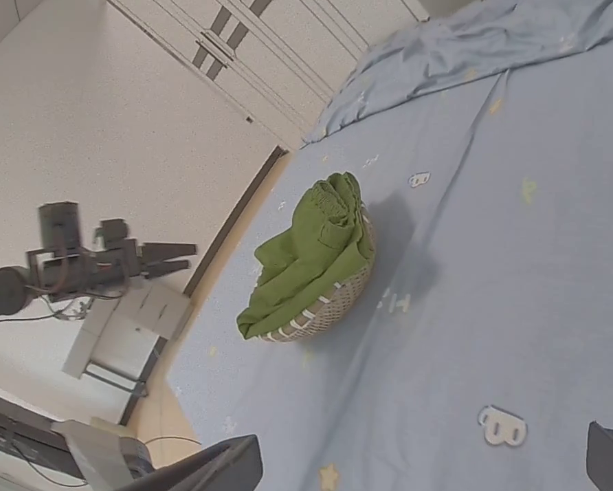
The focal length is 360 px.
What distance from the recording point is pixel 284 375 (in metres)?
0.589

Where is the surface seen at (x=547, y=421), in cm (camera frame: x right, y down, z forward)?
(19.2, 14.8, 22.7)

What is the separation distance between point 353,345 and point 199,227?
339.6 centimetres

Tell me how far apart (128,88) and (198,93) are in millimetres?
688

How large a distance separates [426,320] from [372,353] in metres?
0.089

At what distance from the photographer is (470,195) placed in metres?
0.466

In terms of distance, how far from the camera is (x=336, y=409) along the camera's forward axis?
0.442m

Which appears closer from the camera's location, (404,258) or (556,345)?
(556,345)

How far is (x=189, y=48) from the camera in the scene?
2.115m

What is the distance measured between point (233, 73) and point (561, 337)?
7.505ft

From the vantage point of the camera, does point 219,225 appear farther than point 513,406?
Yes

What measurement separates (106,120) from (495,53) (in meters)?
3.521

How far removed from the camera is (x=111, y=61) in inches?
125.38

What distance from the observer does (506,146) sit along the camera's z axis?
46.4cm

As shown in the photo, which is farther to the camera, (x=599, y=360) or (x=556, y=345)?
(x=556, y=345)

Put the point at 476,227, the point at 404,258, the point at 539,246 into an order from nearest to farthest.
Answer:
the point at 539,246 < the point at 476,227 < the point at 404,258

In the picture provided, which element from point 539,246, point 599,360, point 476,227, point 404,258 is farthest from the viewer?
point 404,258

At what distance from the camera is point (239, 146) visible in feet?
12.496

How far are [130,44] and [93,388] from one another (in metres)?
3.131

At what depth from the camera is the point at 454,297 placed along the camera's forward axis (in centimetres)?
38.8

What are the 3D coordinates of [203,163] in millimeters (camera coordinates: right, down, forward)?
(-1060, -817, 3653)

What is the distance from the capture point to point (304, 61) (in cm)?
172.5

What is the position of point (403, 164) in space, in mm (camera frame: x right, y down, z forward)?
(185, -161, 674)
